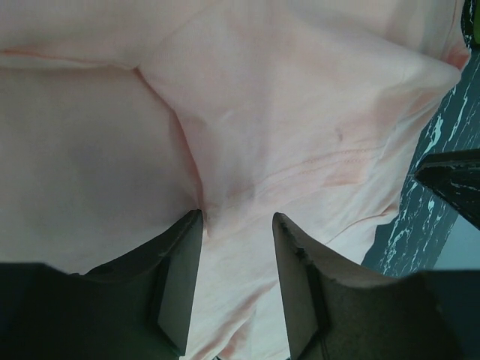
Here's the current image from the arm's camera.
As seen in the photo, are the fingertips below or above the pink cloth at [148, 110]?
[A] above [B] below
B
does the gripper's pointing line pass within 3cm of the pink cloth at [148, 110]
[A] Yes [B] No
B
